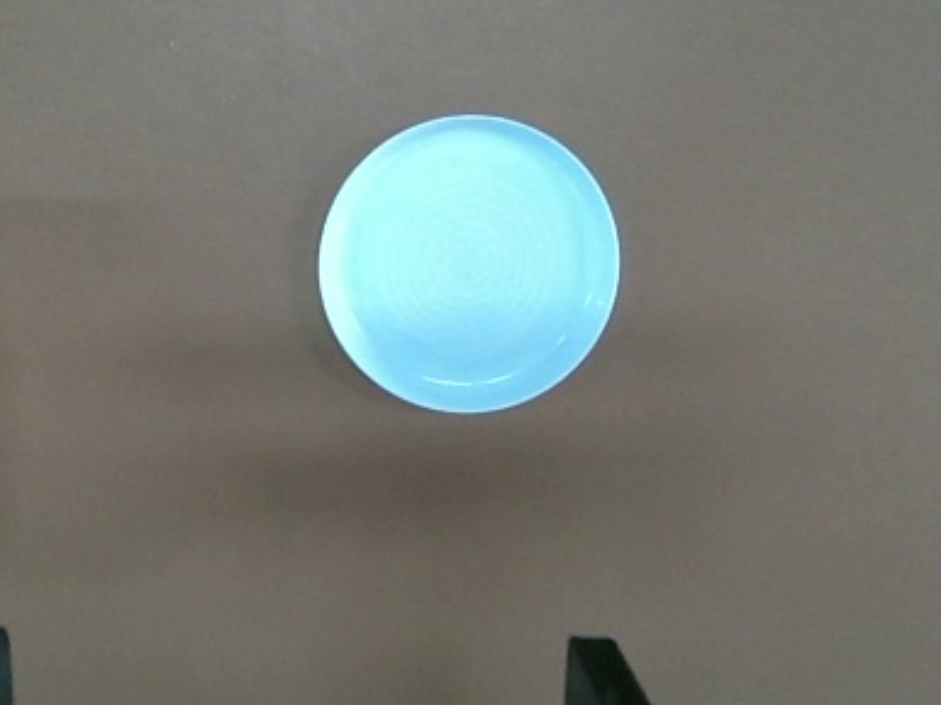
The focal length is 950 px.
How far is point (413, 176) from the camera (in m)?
0.581
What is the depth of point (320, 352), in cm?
61.0
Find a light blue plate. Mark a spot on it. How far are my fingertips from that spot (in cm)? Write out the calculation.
Where the fingertips would meet: at (297, 659), depth ~ 16.4 cm
Light blue plate: at (469, 240), depth ~ 58.9 cm
Ahead = object depth - fingertip depth = 58.9 - 16.4 = 42.5 cm
Right of the fingertips ~ 7.9 cm
Down from the fingertips ~ -10.7 cm
Total distance = sqrt(ahead**2 + right**2 + down**2) = sqrt(42.5**2 + 7.9**2 + (-10.7)**2) = 44.5 cm
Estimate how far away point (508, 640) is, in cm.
64.4
